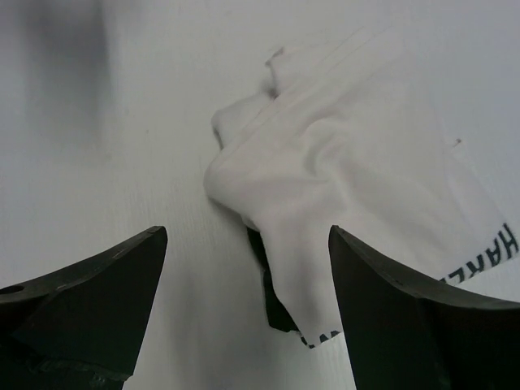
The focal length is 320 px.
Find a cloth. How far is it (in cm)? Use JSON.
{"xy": [345, 150], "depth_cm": 23.6}
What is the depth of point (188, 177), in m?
0.300
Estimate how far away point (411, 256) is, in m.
0.233
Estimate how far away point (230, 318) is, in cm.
27.3
